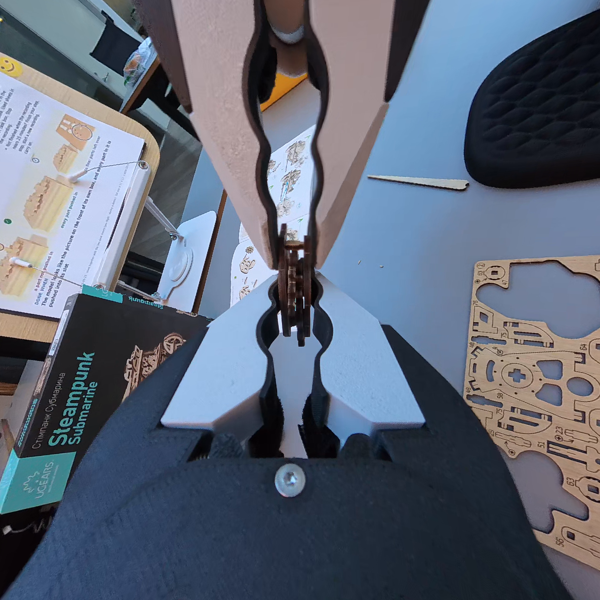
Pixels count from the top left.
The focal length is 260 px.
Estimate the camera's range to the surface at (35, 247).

320mm.

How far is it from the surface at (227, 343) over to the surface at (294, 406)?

202mm.

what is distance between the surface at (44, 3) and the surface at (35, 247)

5316mm.

